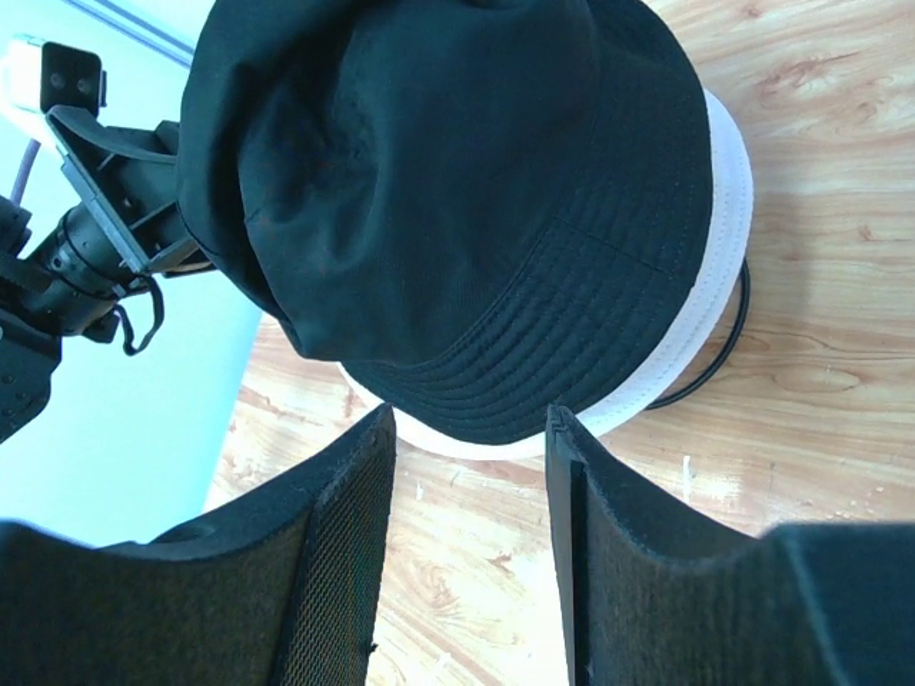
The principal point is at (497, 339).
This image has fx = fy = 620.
how far away is the black brim from the gripper's fingertips in x, y and z? use centimeters and camera axes x right, y down, z forward, measuring from the fingertips. -> 3.6, -2.6, 8.1
Output the position of the black hat minus the position of the fingertips, along camera axes x right, y down, z forward, in centimeters. -> -0.4, -7.6, 5.9
